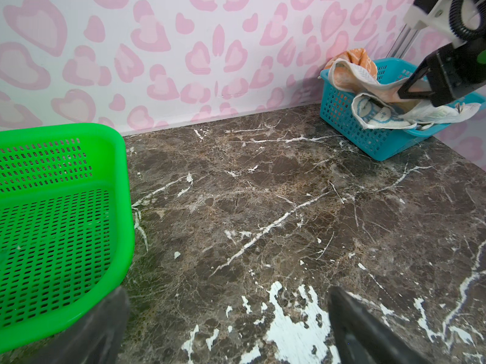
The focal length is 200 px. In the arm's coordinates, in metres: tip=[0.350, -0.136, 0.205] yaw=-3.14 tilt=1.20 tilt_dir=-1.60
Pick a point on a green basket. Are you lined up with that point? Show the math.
Green basket: at (118, 189)
Where the gripper would land, going straight down: (209, 347)
Error right in the image ≈ -0.118 m
Error up in the image ≈ 0.135 m
Image right, in the arm's axes = (cos(yaw), sin(yaw)) = (cos(-3.14), sin(-3.14)) = (-1.000, -0.002)
Image up, in the arm's axes = (-sin(yaw), cos(yaw)) = (0.002, -1.000)
Move = error right · image right + error up · image up = -0.118 · (-1.000, -0.002) + 0.135 · (0.002, -1.000) = (0.118, -0.135) m
New position = tip + move = (0.350, -0.136) + (0.118, -0.135) = (0.468, -0.271) m
Length of the move = √(0.118² + (-0.135)²) = 0.179 m
Lined up (within 0.02 m)? 0.179 ≥ 0.02, so no
